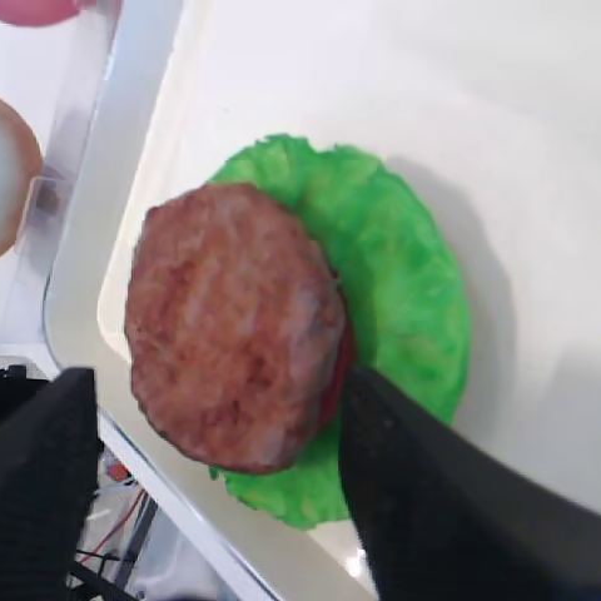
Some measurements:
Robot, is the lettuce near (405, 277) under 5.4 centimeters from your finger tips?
No.
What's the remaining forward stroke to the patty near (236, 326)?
5.9 centimeters.
